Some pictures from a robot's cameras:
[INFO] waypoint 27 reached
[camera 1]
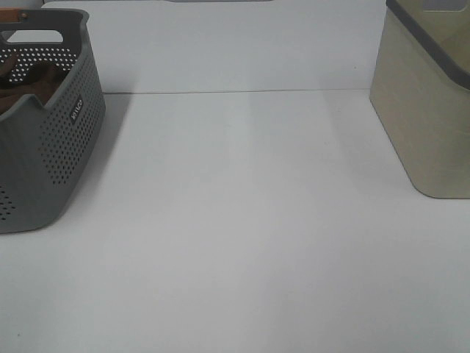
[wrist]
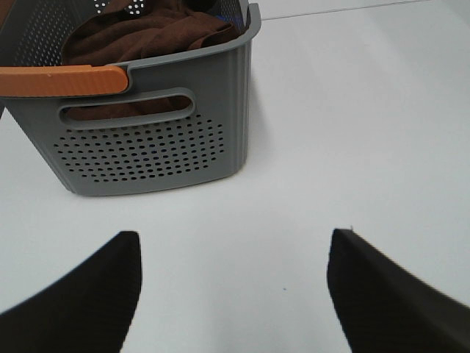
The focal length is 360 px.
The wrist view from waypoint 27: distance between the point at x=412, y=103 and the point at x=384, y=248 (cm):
25.1
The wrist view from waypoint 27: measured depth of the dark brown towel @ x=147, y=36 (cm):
41.8
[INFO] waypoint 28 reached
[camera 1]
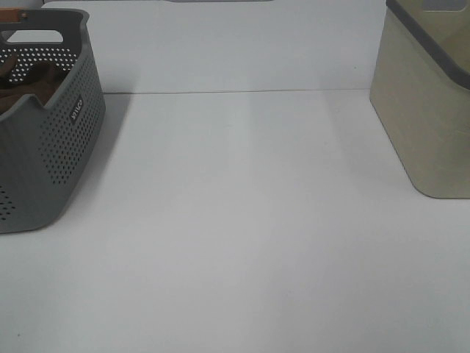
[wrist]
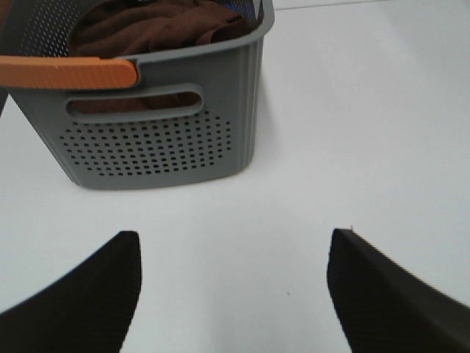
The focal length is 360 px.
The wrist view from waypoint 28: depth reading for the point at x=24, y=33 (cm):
40.6
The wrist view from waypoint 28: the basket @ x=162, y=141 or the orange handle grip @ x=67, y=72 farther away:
basket
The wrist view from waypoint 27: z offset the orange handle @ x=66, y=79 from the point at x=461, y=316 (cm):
22.0
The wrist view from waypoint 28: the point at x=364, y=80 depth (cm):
56.3
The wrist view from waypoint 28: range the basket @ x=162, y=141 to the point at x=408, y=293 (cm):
31.4
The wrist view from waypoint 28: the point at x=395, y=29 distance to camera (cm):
64.9
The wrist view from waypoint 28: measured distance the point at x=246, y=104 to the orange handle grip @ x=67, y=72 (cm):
16.2
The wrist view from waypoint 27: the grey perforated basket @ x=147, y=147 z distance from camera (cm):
37.5
